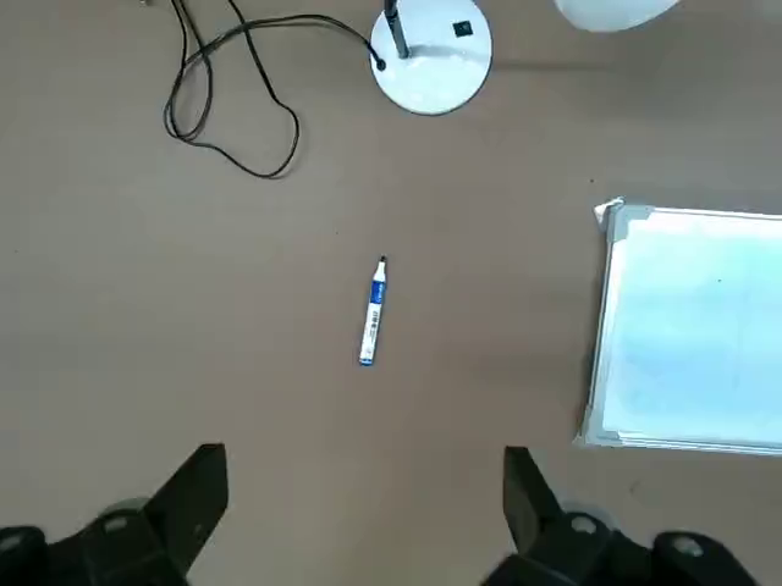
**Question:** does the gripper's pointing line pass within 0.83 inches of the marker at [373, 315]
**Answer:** No

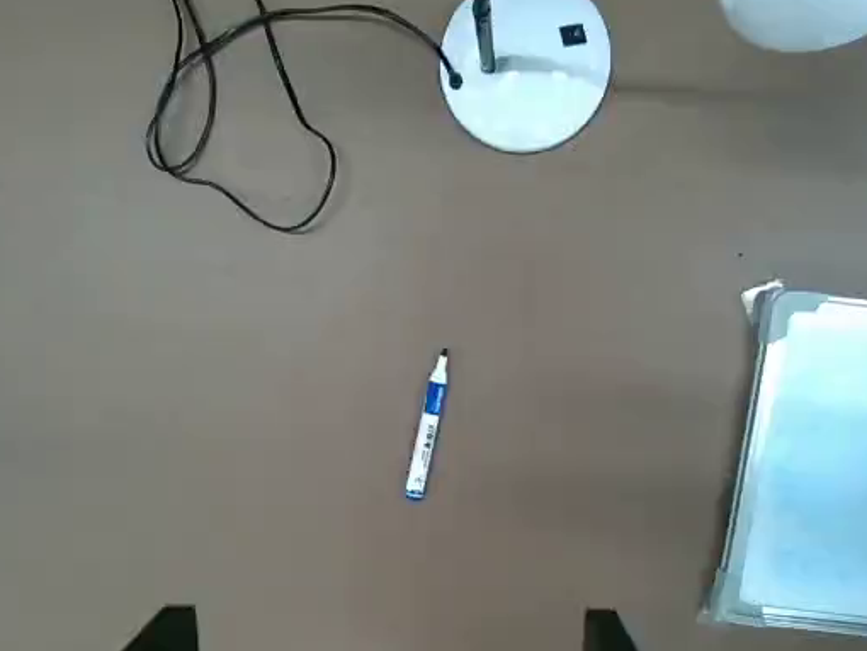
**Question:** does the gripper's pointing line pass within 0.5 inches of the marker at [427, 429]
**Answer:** No

